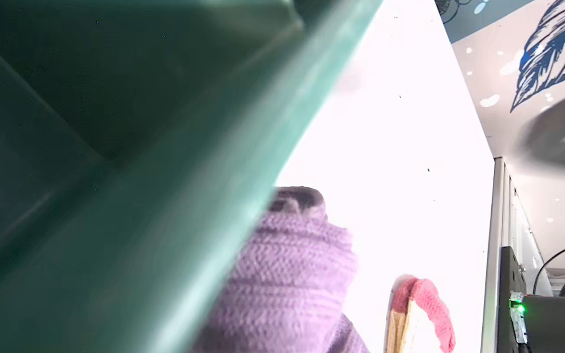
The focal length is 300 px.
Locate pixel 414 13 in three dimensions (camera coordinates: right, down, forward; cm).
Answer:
(15.7, -18.3, 38.8)

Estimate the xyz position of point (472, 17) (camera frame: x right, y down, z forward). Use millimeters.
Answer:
(298, -234, 517)

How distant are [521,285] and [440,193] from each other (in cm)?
23.3

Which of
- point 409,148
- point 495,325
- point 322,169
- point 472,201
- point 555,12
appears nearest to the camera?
point 322,169

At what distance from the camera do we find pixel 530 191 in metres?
0.596

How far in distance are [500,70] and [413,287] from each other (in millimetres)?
480

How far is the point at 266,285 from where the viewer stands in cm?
6.1

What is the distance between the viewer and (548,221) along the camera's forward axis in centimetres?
60.5

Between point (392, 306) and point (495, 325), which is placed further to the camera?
point (495, 325)

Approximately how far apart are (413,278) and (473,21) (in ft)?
1.556

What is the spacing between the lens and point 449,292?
0.273 meters

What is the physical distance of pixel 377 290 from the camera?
18.8cm

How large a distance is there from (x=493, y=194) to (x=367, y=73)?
376 millimetres

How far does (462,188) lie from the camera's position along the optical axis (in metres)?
0.372

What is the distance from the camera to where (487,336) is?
313 mm

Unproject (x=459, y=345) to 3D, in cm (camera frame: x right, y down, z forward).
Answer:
(15.0, 13.6, 26.0)

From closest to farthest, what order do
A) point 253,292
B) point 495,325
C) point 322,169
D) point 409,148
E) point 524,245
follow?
1. point 253,292
2. point 322,169
3. point 409,148
4. point 495,325
5. point 524,245

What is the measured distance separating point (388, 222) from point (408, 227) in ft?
0.106

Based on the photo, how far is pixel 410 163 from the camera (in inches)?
10.77

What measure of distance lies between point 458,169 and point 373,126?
20.5 cm

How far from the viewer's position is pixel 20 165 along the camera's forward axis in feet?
0.239

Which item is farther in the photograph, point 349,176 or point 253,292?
point 349,176

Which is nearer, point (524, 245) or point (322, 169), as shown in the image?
point (322, 169)
